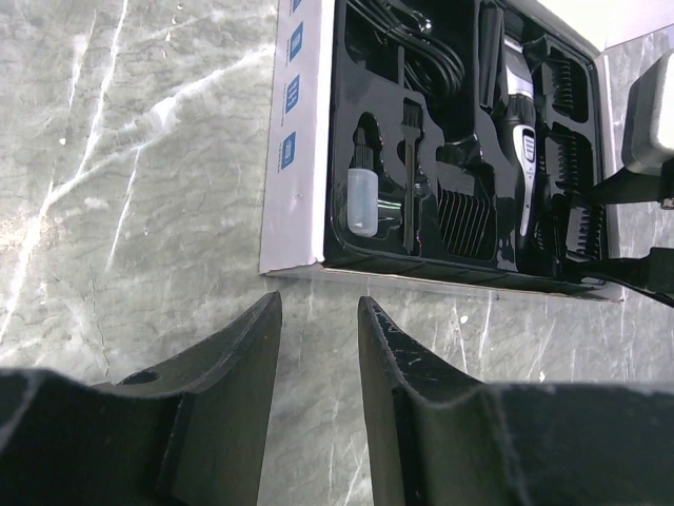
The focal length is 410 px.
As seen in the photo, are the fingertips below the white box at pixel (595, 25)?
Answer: Yes.
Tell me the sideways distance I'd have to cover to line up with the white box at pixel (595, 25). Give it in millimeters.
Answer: Relative to the jaws, the side-to-side position of the white box at pixel (595, 25) is 208 mm right.
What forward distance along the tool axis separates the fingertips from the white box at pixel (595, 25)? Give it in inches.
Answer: The forward offset of the white box at pixel (595, 25) from the gripper's fingertips along the tool axis is 10.5 in.
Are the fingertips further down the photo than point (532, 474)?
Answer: No.
